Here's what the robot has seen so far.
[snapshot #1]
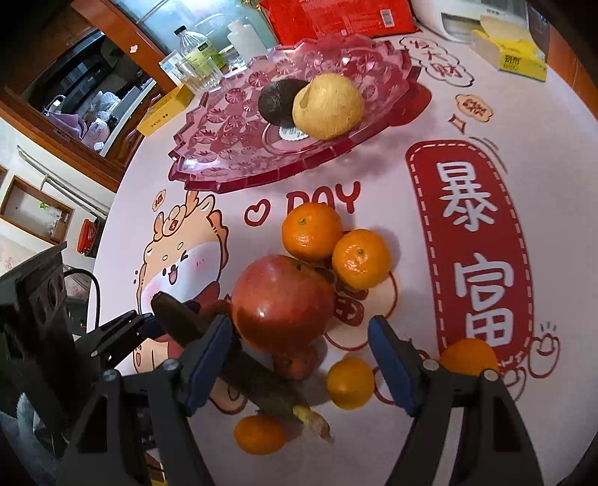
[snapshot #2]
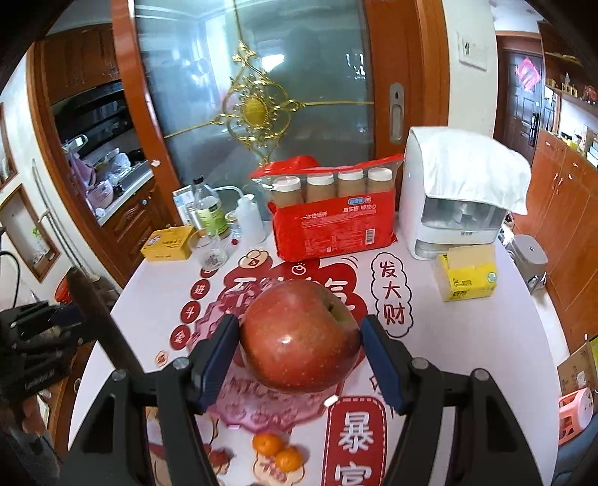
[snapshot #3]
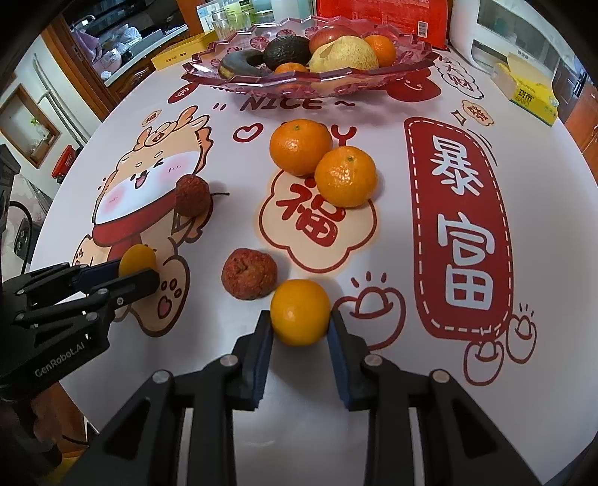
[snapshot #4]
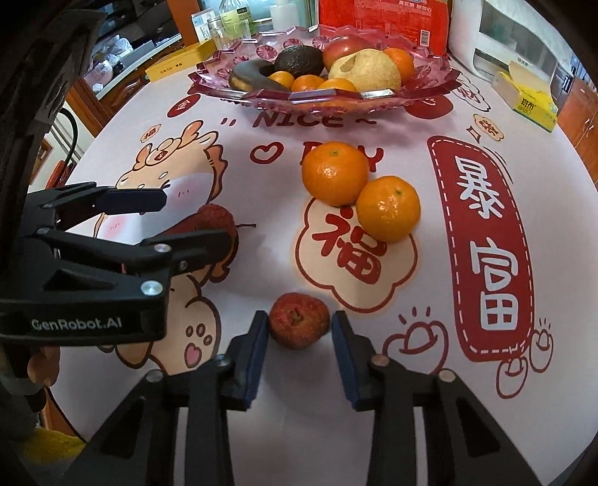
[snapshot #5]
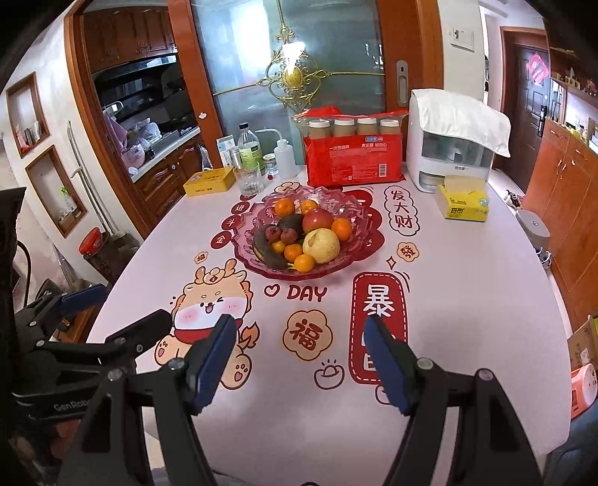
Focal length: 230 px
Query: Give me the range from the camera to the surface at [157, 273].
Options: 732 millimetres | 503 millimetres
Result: 503 millimetres
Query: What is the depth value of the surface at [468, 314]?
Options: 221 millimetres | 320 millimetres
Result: 320 millimetres
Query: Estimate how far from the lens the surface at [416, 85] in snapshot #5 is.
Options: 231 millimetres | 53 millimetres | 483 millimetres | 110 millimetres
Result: 483 millimetres
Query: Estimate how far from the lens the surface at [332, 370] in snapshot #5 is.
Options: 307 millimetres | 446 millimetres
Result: 307 millimetres
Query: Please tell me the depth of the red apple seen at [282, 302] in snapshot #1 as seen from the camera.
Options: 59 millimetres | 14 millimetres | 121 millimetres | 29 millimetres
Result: 121 millimetres
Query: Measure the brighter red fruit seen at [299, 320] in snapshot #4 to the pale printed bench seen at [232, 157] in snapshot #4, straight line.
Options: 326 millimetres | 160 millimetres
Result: 160 millimetres
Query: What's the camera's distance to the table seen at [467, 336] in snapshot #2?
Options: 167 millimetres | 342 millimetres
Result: 342 millimetres
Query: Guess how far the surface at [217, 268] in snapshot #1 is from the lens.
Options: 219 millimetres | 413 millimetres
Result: 219 millimetres
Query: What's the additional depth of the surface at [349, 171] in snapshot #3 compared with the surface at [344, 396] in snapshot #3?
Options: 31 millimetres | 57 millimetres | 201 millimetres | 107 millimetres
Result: 57 millimetres
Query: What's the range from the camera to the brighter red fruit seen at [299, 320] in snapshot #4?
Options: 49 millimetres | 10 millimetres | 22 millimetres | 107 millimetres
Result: 107 millimetres
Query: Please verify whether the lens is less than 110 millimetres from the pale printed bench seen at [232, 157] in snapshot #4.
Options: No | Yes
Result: No
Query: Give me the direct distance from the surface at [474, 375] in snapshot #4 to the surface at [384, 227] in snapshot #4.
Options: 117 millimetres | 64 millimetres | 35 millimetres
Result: 117 millimetres
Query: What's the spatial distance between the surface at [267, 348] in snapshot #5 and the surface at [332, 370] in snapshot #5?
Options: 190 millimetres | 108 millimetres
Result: 108 millimetres
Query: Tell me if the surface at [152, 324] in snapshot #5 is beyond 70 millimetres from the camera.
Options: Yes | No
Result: Yes
